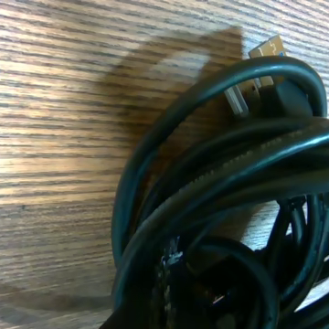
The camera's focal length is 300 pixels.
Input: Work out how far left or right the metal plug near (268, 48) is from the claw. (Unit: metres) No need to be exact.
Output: 0.04 metres to the right.
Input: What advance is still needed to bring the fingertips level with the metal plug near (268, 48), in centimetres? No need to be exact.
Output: Approximately 4 centimetres.
